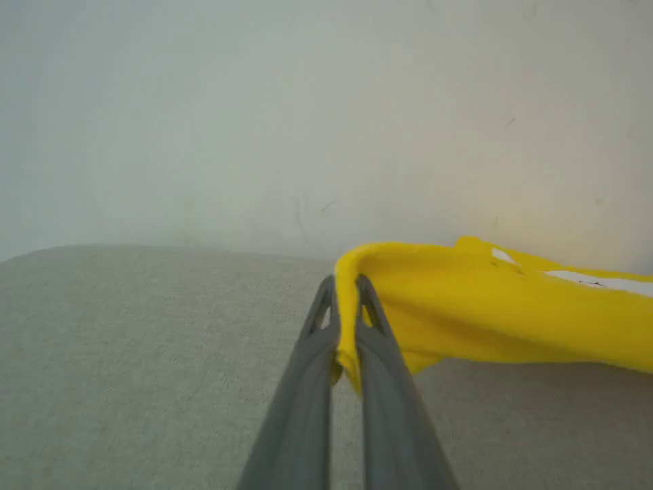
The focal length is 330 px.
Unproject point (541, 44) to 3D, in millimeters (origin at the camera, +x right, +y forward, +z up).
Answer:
(224, 330, 211)

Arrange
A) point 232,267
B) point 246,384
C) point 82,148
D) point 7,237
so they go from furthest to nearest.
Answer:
point 7,237 → point 82,148 → point 232,267 → point 246,384

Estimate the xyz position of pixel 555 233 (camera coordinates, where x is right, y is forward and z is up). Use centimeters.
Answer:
(31.8, 43.5, 1.6)

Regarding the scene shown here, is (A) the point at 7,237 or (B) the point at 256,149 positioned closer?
(B) the point at 256,149

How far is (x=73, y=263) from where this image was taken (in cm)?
31.8

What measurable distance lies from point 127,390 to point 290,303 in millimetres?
120

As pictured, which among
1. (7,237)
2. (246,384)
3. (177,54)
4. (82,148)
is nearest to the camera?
(246,384)

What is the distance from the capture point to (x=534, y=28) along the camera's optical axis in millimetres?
323

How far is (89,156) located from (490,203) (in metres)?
0.529

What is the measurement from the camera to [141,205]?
0.488 meters

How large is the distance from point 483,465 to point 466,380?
2.12 inches

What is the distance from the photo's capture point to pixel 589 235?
0.430 meters

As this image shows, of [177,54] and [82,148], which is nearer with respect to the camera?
[177,54]

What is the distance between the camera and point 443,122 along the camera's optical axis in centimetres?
38.1

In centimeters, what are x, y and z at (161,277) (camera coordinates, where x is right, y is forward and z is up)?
(-14.3, 30.0, -2.9)

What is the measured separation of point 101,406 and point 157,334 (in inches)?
2.25

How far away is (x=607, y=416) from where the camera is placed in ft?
0.599

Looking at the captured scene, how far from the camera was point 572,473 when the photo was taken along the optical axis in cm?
15.4

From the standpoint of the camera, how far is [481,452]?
0.165 m

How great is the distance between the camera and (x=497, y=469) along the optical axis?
0.157 m

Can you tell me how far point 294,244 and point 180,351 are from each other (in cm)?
28.2

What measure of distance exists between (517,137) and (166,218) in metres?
0.477

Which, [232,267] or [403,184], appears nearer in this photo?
[232,267]
